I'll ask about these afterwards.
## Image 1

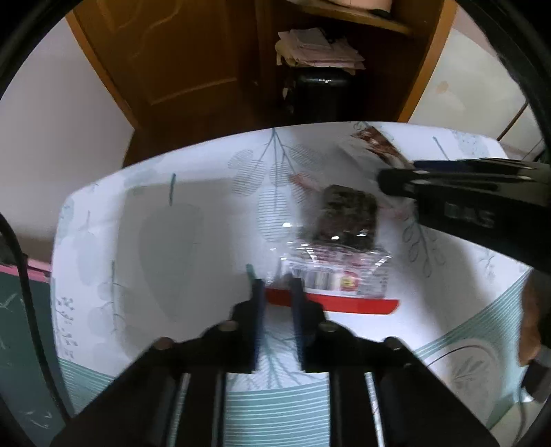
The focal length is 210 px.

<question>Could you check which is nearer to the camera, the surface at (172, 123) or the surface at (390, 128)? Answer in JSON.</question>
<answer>{"result": "surface at (390, 128)"}</answer>
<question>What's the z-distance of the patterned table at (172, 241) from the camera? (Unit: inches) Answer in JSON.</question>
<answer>{"result_in": 5}</answer>
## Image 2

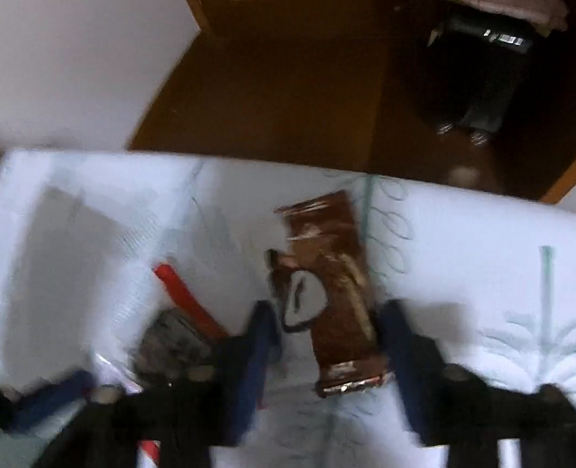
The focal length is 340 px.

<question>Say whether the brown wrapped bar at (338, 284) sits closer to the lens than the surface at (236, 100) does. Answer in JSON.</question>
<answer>{"result": true}</answer>
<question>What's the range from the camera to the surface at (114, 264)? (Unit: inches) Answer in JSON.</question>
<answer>{"result_in": 7}</answer>
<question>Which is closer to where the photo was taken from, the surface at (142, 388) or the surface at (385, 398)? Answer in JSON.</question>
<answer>{"result": "surface at (385, 398)"}</answer>
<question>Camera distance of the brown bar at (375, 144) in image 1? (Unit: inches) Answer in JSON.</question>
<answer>{"result_in": 6}</answer>
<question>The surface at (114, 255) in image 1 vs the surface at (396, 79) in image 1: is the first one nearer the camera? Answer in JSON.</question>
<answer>{"result": true}</answer>
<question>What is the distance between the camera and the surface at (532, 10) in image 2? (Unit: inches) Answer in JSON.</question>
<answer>{"result_in": 16}</answer>
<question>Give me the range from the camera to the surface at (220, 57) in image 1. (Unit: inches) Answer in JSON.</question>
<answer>{"result_in": 31}</answer>
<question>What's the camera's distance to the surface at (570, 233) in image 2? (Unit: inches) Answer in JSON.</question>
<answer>{"result_in": 5}</answer>
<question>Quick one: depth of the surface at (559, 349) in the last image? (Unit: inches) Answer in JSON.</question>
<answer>{"result_in": 4}</answer>
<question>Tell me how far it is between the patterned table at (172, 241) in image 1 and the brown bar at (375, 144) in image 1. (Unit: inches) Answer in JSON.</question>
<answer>{"result_in": 7}</answer>
